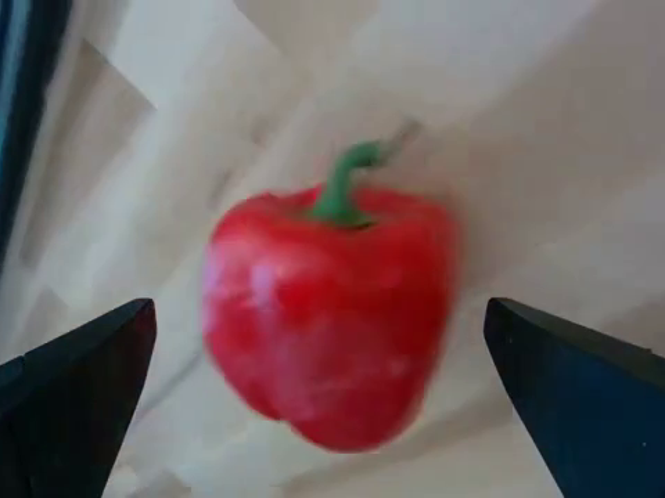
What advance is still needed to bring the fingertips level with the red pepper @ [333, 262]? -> Around 0.018 metres.
